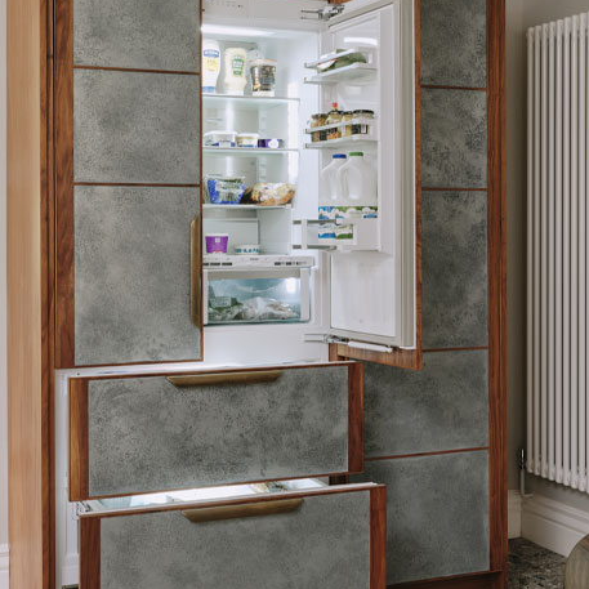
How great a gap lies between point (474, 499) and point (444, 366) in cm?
49

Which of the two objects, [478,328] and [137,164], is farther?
[478,328]

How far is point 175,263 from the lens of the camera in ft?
9.15

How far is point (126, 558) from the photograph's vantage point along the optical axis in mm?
2519

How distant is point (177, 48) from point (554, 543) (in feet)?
8.30

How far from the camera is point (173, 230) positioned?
279cm

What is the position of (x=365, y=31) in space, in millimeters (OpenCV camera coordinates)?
(220, -815, 2859)

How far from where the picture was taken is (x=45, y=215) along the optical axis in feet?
8.77

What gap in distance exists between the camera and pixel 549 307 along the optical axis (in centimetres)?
382

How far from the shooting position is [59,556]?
9.10ft

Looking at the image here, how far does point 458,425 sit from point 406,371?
0.28 m

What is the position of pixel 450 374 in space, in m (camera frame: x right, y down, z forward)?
(0.55, 0.28, 3.23)

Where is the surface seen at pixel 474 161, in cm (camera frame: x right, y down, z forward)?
(63, -46, 323)

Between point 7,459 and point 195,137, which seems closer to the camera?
point 195,137

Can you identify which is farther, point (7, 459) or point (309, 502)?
point (7, 459)

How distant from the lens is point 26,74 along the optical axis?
2.88 meters

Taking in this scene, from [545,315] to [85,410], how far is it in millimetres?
2068

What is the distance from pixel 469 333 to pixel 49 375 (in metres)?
1.45

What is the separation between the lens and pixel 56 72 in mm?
2670

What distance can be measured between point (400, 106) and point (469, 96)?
0.59 m

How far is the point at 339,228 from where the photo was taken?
2.88 meters
